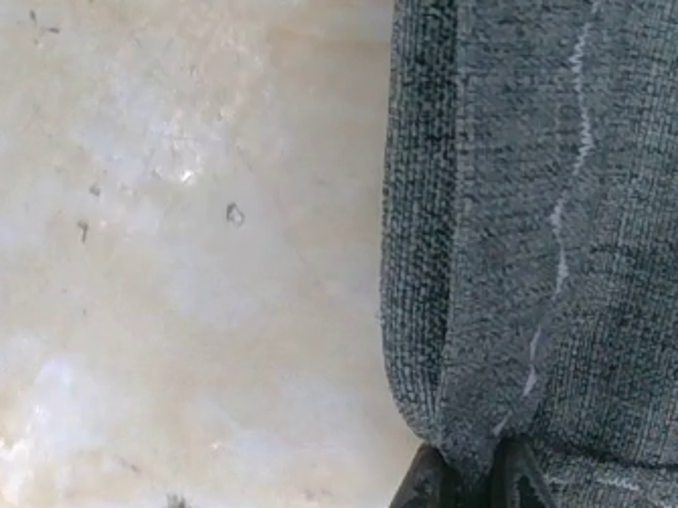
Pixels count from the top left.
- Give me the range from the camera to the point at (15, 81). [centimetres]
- approximately 13.3 centimetres
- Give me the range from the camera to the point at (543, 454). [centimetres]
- approximately 14.2 centimetres
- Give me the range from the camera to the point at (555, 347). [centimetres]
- approximately 13.5 centimetres
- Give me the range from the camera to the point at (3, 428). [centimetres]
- approximately 15.6 centimetres
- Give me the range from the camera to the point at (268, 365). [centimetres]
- approximately 14.7 centimetres
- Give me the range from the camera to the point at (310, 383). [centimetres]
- approximately 14.8 centimetres
